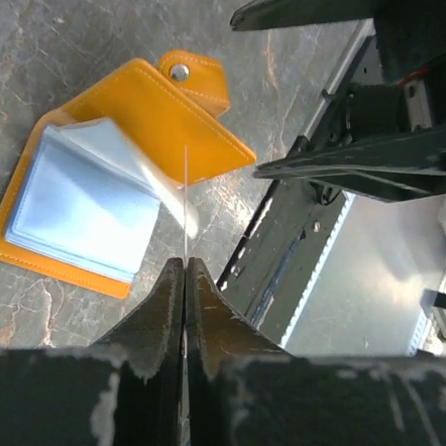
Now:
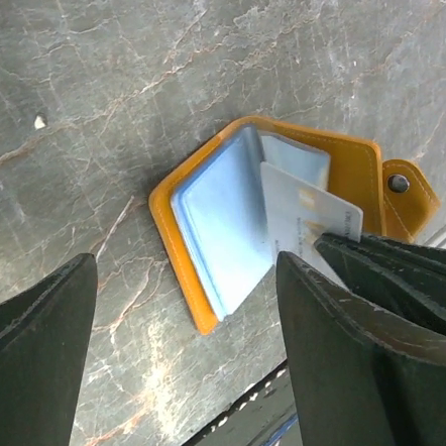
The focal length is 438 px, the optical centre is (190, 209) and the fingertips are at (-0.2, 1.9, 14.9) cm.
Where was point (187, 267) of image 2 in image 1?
[70, 271]
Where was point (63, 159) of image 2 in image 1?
out of view
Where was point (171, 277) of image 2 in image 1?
[65, 283]
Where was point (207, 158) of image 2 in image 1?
[22, 182]
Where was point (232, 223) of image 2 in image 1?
[88, 211]
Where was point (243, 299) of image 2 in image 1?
[143, 255]
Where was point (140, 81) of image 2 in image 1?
out of view
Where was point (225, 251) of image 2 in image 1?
[93, 235]
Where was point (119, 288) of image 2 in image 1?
[28, 316]
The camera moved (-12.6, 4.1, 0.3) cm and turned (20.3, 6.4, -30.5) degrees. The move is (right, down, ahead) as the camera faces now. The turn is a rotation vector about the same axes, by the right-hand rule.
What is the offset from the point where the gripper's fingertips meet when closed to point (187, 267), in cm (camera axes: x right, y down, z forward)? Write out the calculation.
In image 1: (70, 271)
Lens distortion: small
Corrected for the turn = (70, 271) rotated by (-20.3, -6.4, 30.5) degrees = (-58, 345)
Disparity in x = -58 - 187 = -245 px
Pixels from centre = -58 - 190 = -248 px
Depth = (focal length × move right - pixels from centre × move ahead) / disparity = (438 × (-12.6) - (-248) × 0.3) / (-245) = (-5518.8 - (-74.4)) / (-245) = -5444.4 / (-245) = 22.2 cm
Right of the camera = (x - centre x) × depth / focal length = (187 - 190) × 22.2 / 438 = -0.2 cm
Down from the camera = (y - centre y) × depth / focal length = (267 - 209) × 22.2 / 438 = 2.9 cm
From the fingertips = (right, down, depth) - fingertips = (-0.2, 2.9, 22.2) - (-0.2, 1.9, 14.9) = (0.0, 1.0, 7.3) cm
Would closing now pinch that exact spot? no
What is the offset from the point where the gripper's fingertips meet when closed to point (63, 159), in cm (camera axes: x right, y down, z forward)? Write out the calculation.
In image 1: out of view, so can't triangulate
Estimated depth ≈ 17.6 cm
Right of the camera = (x - centre x) × depth / focal length = (63 - 190) × 17.6 / 438 = -5.1 cm
Down from the camera = (y - centre y) × depth / focal length = (159 - 209) × 17.6 / 438 = -2.0 cm
From the fingertips = (right, down, depth) - fingertips = (-5.1, -2.0, 17.6) - (-0.2, 1.9, 14.9) = (-4.9, -3.9, 2.7) cm
Would closing now pinch that exact spot? no
